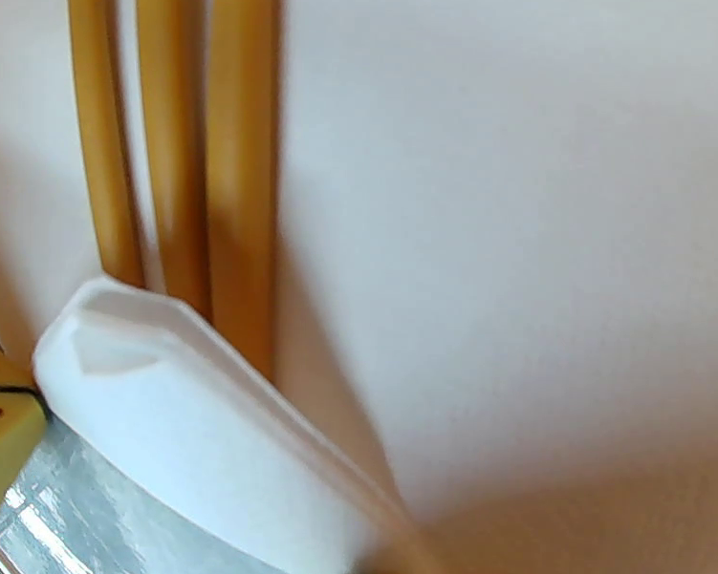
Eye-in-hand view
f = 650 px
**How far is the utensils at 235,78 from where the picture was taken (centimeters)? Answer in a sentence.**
The distance from the camera to the utensils at 235,78 is 7.9 centimeters.

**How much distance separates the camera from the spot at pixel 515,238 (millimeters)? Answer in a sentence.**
From the viewpoint of this photo, the spot at pixel 515,238 is 68 millimeters away.

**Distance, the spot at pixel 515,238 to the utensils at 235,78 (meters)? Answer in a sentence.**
The estimated distance from the utensils at 235,78 to the spot at pixel 515,238 is 0.041 meters.

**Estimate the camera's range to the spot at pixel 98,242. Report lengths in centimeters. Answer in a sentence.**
Relative to the camera, the spot at pixel 98,242 sits at a depth of 10.2 centimeters.

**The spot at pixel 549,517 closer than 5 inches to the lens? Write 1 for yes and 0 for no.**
1

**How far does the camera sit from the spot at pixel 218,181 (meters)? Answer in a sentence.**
In this image, the depth of the spot at pixel 218,181 is roughly 0.084 meters.

